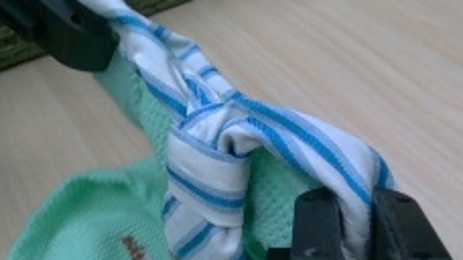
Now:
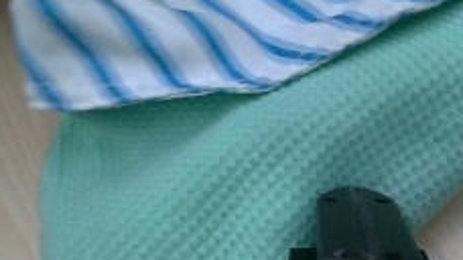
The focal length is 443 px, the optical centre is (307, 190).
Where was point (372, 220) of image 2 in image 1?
on the gripper
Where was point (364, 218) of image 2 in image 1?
on the gripper
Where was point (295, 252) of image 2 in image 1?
on the gripper
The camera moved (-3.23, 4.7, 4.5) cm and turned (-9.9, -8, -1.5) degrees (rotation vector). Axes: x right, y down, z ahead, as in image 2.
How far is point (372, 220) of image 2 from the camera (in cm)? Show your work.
Match in image 1: it moves with the camera, so can't triangulate
Depth ≈ 8.2 cm
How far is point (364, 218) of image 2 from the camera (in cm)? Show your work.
Match in image 1: it moves with the camera, so can't triangulate
Depth ≈ 8.3 cm
